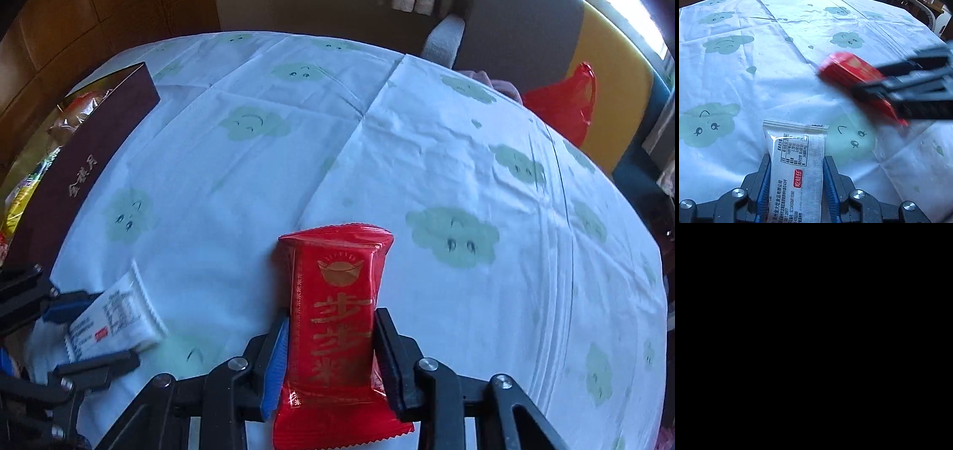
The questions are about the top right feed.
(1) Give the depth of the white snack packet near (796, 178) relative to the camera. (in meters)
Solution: 0.110 m, roughly.
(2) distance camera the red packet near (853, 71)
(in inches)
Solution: The red packet near (853, 71) sits about 7.0 in away.
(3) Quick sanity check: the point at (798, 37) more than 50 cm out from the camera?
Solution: no
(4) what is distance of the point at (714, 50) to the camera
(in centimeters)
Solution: Roughly 18.6 cm.
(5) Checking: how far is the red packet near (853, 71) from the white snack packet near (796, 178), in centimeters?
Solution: About 12.1 cm, straight-line.
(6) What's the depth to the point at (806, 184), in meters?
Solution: Somewhere near 0.109 m.
